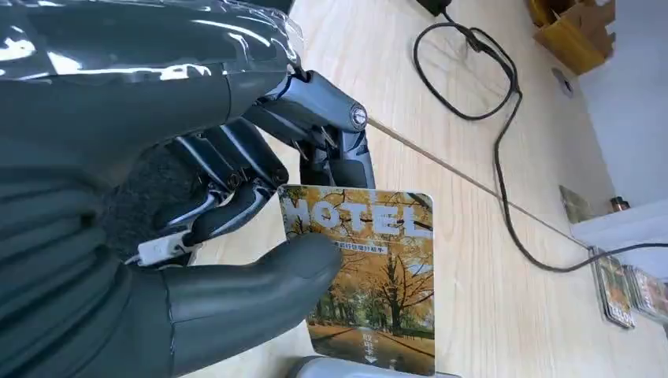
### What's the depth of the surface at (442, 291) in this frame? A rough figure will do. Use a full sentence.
Relative to the camera, the surface at (442, 291) sits at a depth of 232 millimetres.

